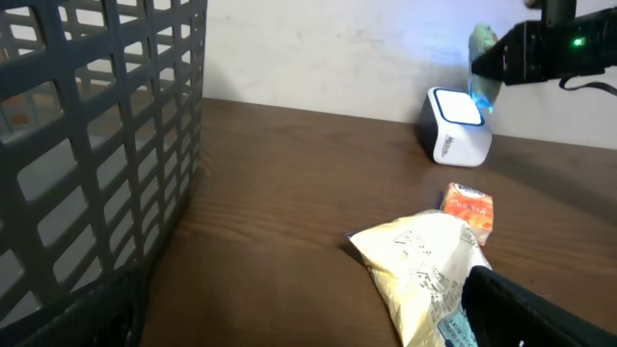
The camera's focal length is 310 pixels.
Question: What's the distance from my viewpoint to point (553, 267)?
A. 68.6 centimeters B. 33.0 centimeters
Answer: B

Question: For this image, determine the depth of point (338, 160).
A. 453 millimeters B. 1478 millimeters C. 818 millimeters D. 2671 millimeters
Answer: A

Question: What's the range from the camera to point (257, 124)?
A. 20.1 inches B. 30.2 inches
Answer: A

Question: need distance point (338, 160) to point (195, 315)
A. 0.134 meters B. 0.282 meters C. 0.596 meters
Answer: B

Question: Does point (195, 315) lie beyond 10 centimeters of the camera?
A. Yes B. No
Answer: A

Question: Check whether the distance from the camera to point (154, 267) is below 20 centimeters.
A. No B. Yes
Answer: A

